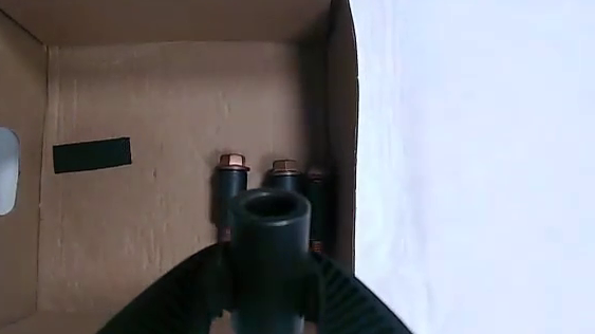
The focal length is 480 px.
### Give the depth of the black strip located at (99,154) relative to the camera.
29.0 cm

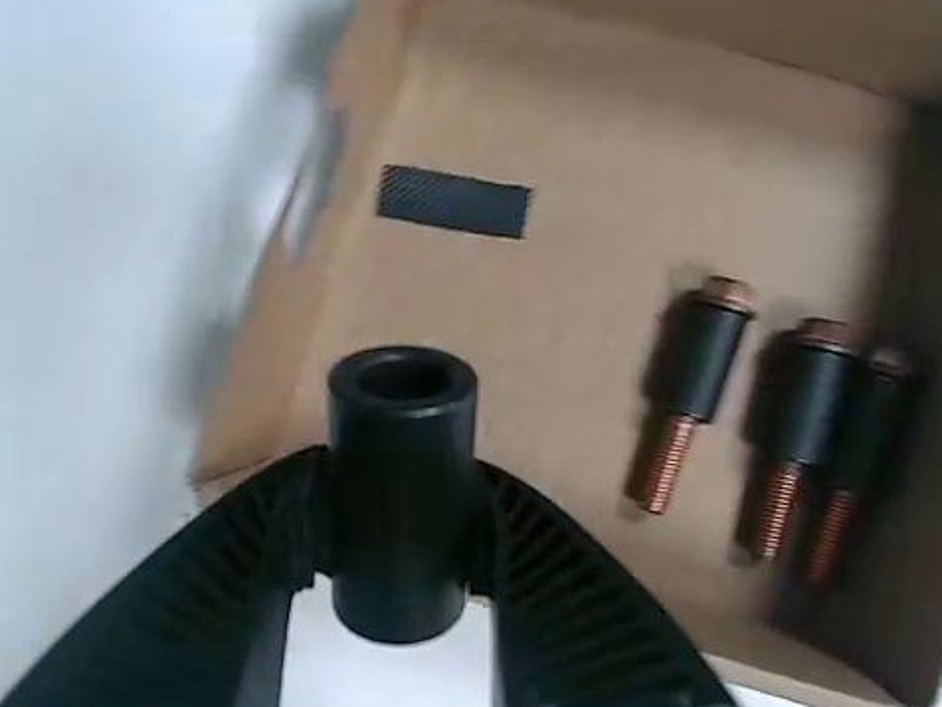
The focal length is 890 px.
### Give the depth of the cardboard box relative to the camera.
27.7 cm

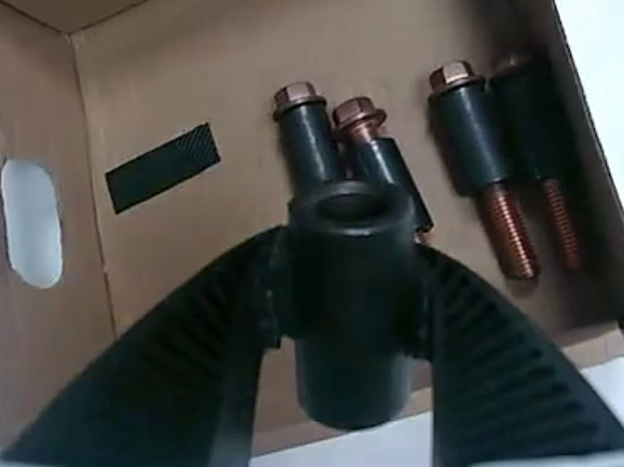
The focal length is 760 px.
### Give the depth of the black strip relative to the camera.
28.9 cm

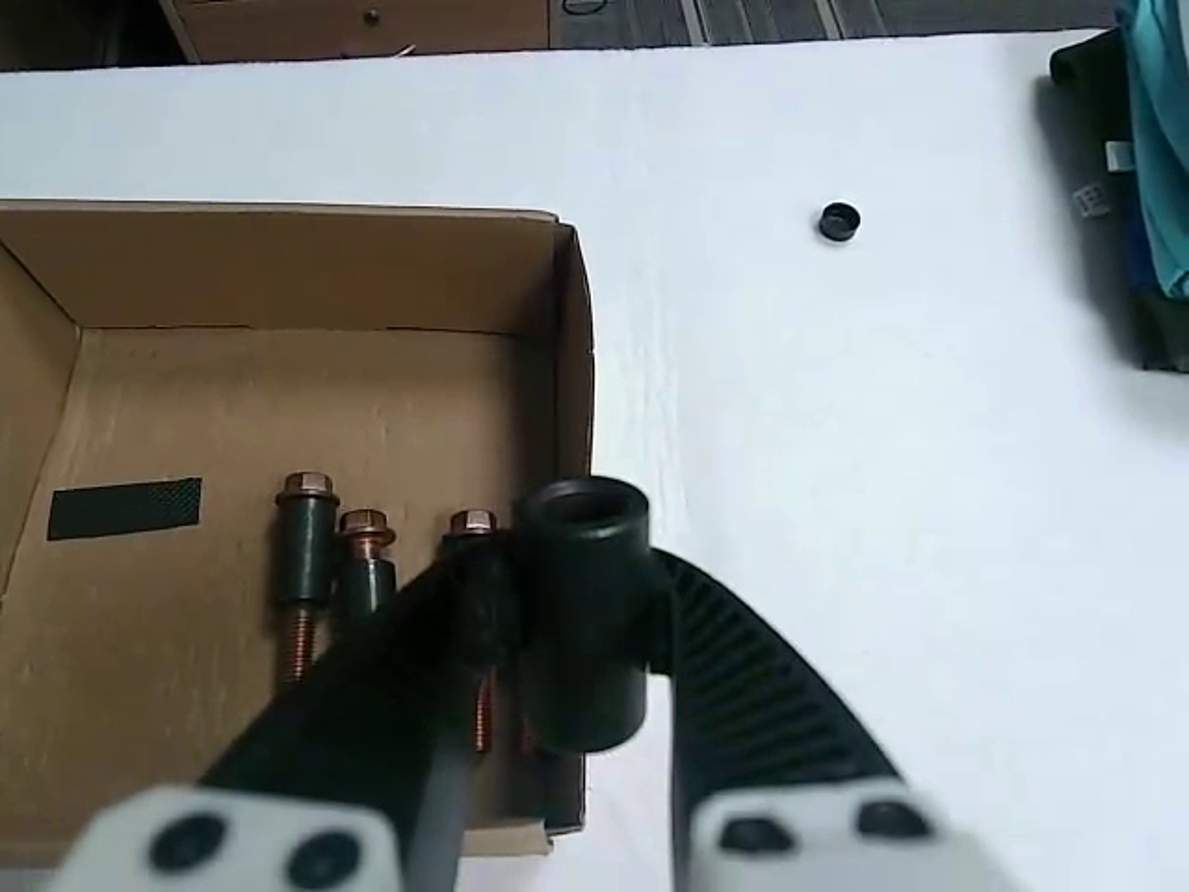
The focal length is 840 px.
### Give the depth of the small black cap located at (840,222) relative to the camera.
34.1 cm

